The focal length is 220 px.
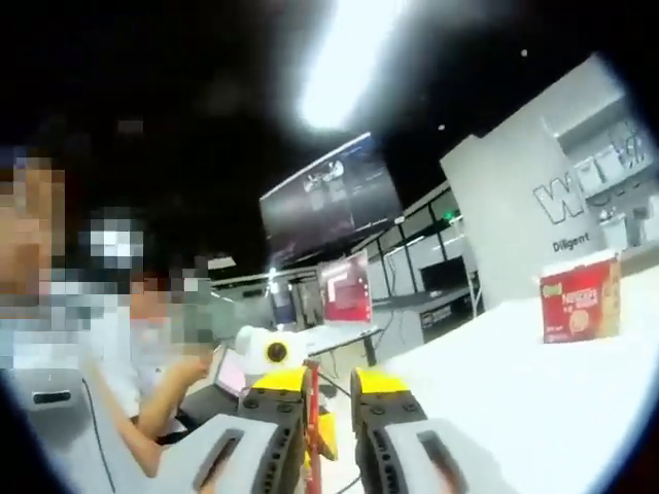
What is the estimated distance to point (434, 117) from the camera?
5.824 ft

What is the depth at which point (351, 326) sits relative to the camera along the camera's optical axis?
710 millimetres

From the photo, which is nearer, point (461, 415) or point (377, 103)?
point (461, 415)

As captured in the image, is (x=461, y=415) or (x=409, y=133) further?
(x=409, y=133)

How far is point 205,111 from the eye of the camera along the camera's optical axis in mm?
1280

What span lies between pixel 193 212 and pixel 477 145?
3934mm

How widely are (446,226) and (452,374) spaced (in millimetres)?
3593

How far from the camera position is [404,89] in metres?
1.43

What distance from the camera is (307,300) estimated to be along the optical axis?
18.213 feet

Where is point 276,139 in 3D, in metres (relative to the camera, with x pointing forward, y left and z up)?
(1.881, 0.552, 1.288)

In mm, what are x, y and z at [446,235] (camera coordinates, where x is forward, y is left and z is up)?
(3438, -2027, 560)

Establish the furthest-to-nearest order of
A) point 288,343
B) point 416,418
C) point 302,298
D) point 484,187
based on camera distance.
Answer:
point 302,298, point 484,187, point 288,343, point 416,418

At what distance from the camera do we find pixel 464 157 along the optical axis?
2.16 metres

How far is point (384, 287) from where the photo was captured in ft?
17.15

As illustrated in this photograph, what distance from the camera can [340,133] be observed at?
1.97m

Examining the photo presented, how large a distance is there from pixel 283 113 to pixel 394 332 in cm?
253.7

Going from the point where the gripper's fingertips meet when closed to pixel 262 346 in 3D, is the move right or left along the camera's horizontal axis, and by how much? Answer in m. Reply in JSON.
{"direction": "left", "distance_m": 0.087}

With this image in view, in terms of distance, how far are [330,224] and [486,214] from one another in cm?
231.9

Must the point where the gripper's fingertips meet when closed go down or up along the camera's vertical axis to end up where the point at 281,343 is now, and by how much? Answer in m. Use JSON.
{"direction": "down", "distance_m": 0.030}

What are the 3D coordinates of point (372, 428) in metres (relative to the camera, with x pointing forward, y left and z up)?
(0.056, -0.013, -0.053)

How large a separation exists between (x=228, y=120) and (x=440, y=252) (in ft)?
12.38

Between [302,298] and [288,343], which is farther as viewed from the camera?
[302,298]

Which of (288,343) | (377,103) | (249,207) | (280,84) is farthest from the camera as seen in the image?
(249,207)

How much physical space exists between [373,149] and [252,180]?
219.8 cm

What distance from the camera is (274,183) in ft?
8.48

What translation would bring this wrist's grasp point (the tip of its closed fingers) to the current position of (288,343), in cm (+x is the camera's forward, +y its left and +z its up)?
(10.3, 5.9, -3.0)

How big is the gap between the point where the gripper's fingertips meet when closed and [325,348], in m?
0.46
